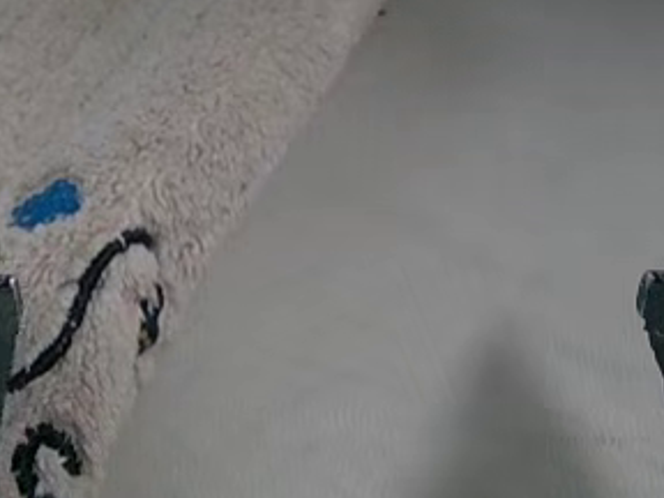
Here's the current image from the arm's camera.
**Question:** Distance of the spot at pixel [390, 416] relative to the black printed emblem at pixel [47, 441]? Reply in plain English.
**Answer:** The actual distance between the black printed emblem at pixel [47, 441] and the spot at pixel [390, 416] is close to 4.3 centimeters.

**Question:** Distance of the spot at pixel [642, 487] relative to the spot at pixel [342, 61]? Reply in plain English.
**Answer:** The actual distance between the spot at pixel [342, 61] and the spot at pixel [642, 487] is close to 8.6 centimeters.

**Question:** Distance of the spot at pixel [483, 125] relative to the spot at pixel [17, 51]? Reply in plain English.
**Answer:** The actual distance between the spot at pixel [17, 51] and the spot at pixel [483, 125] is close to 7.8 centimeters.

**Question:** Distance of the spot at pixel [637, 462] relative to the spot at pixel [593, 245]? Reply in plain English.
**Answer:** The actual distance between the spot at pixel [593, 245] and the spot at pixel [637, 462] is close to 3.6 centimeters.

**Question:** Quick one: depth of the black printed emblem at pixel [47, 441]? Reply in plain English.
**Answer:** The black printed emblem at pixel [47, 441] has a depth from the camera of 10.5 centimeters.

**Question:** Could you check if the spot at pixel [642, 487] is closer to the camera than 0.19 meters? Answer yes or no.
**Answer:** Yes.

